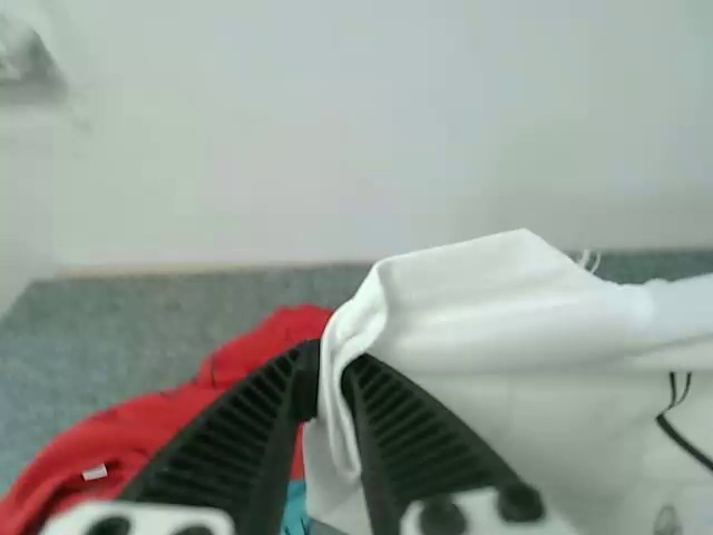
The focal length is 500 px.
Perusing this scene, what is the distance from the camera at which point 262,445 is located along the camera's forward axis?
0.094 m

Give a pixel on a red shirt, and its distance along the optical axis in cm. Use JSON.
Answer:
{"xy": [167, 422], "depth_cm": 39.6}

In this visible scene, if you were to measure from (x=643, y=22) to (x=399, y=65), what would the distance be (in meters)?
0.182

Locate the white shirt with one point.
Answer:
(525, 356)

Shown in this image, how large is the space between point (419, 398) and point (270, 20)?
37.8 cm

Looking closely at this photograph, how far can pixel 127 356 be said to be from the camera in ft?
1.673

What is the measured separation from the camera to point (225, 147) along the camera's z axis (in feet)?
1.574

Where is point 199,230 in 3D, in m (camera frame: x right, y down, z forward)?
(-0.171, -0.044, 0.555)

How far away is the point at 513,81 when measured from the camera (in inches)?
16.23

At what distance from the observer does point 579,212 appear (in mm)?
495

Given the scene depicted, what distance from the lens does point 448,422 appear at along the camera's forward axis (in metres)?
0.098

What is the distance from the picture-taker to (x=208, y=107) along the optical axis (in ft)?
1.483

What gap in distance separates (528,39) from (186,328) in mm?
416

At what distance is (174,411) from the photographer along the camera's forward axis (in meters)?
0.406

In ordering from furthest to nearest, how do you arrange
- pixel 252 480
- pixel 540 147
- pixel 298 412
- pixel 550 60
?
pixel 540 147
pixel 550 60
pixel 298 412
pixel 252 480

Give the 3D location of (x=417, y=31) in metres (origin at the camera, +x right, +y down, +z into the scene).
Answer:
(0.048, -0.185, 0.394)

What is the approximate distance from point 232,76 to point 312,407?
1.241 feet

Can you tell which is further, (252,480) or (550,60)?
(550,60)
